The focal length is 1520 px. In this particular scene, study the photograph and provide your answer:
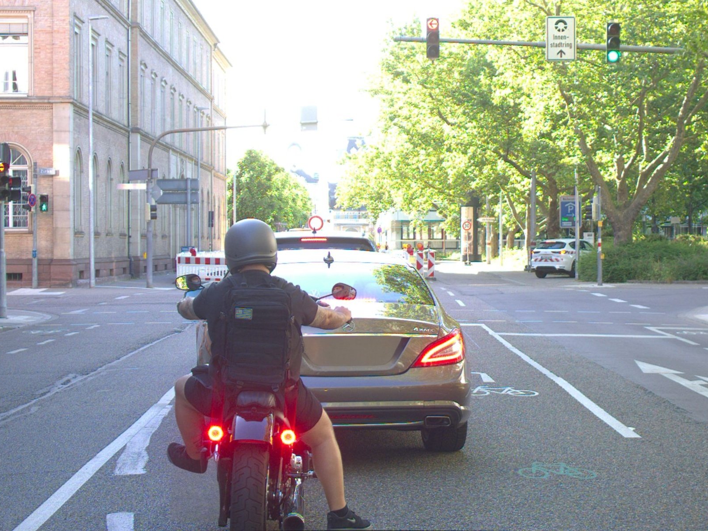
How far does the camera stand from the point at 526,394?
49.0ft

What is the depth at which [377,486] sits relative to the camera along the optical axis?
367 inches

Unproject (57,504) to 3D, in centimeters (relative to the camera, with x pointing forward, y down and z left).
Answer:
(880, 138, 171)

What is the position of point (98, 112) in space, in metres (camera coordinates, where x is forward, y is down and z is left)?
(51.09, -5.13, 8.58)

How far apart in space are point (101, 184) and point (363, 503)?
43.8 metres

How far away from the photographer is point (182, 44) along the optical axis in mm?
71247

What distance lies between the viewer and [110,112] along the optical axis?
5266cm

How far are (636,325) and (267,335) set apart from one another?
2127 cm

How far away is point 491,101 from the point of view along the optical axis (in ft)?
228

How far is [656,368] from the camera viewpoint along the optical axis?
1842 cm

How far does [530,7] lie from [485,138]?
860 inches

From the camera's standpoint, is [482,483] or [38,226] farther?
[38,226]

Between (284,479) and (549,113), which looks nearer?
(284,479)

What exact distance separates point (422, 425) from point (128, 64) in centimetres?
4914

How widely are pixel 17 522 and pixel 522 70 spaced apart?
51.3m

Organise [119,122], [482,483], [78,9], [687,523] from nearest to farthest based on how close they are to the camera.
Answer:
[687,523] < [482,483] < [78,9] < [119,122]

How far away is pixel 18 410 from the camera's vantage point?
1405 cm

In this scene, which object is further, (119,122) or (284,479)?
(119,122)

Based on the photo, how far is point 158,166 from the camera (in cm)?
6313

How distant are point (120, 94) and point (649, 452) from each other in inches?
1833

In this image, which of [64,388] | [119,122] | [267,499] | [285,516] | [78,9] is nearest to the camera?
[267,499]

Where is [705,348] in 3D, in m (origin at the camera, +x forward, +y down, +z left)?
(22.10, 1.21, -5.13)

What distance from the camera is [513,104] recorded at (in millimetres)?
69025
